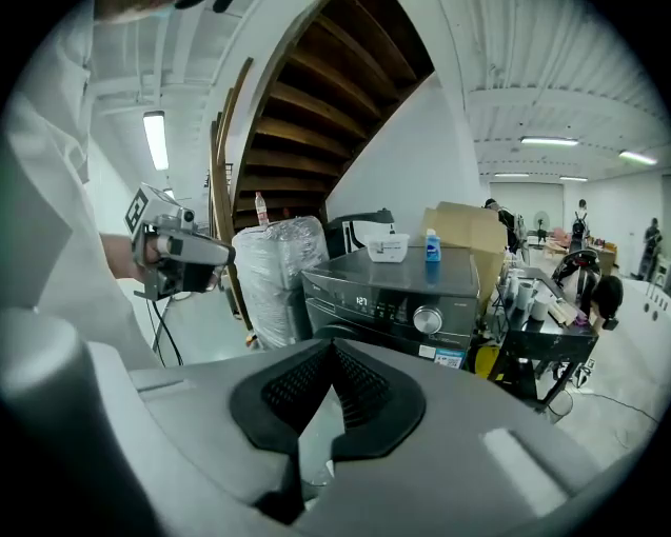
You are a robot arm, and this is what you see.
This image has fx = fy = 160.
Is the dial at (428, 318) more in the foreground than the surface at (363, 220)? yes
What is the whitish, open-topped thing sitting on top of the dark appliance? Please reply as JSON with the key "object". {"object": "plastic container"}
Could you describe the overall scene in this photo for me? This is a wide, fisheye view of a bright, white-walled workspace with a wooden staircase rising in the middle. A dark front-loading appliance with a few items on top stands near the stairs, next to something wrapped in clear plastic. On the right there is a cluttered black table, with more equipment and figures further back.
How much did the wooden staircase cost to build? I can't tell what the staircase cost from a photo.
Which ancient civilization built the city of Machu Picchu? Machu Picchu was built by the Inca in the 15th century.
